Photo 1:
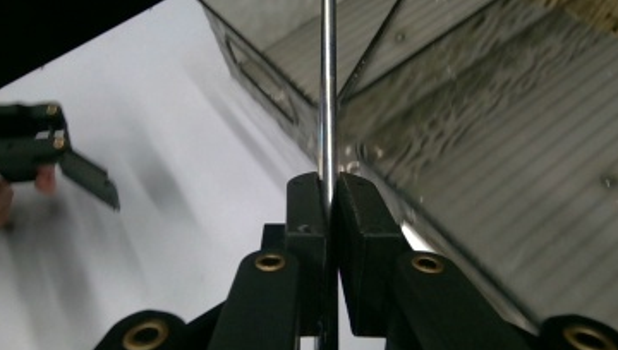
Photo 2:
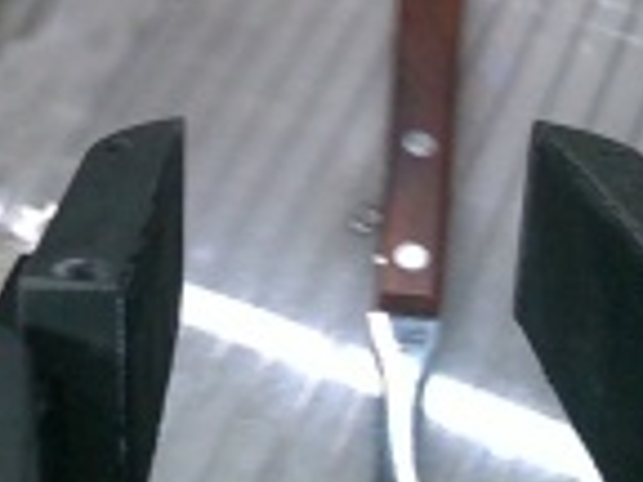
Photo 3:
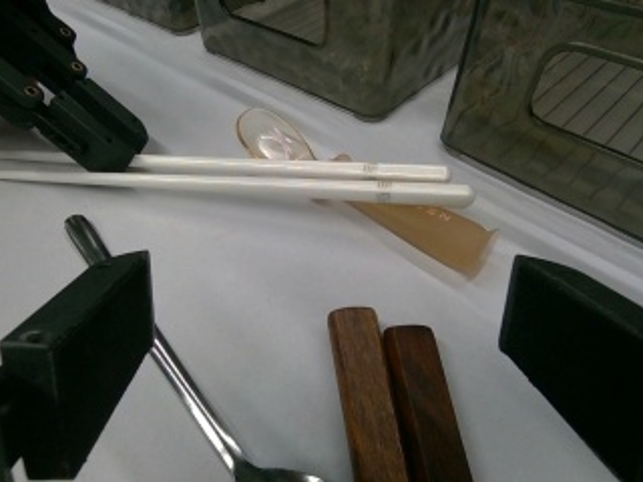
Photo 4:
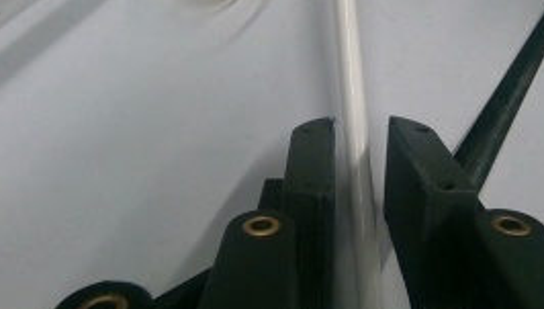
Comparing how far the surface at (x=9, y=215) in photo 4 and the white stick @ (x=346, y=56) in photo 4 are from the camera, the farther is the white stick @ (x=346, y=56) in photo 4.
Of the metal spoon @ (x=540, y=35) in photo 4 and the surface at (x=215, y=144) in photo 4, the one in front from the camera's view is the surface at (x=215, y=144) in photo 4.
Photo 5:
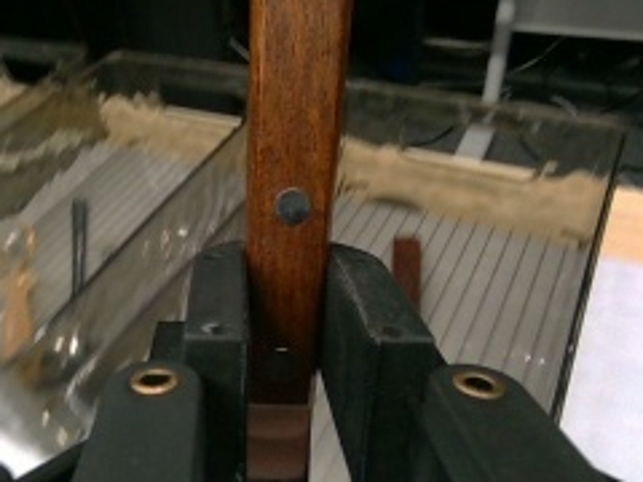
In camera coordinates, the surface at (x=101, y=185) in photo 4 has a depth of 11.0cm.
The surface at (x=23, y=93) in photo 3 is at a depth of 16.7cm.
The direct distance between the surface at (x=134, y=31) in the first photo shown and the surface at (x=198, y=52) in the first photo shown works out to 8.9cm.
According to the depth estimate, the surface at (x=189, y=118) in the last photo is 44.2cm from the camera.
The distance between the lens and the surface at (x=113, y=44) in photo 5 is 146.1cm.
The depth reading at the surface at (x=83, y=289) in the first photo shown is 23.9cm.
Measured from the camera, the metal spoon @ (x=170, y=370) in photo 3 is 14.2cm away.
